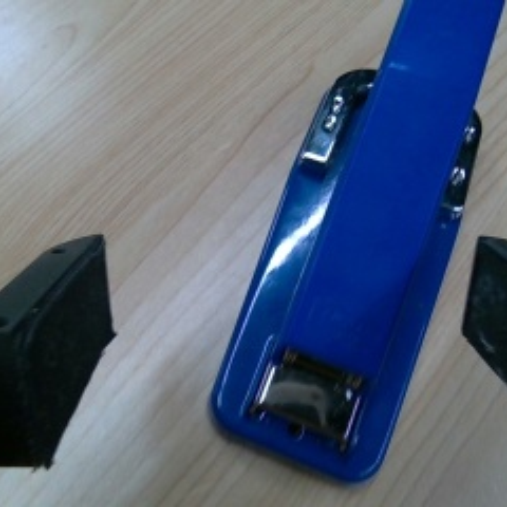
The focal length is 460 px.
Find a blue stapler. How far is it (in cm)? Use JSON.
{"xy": [317, 368], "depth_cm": 11.3}
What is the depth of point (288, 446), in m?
0.122
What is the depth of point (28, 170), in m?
0.167
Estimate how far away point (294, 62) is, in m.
0.186
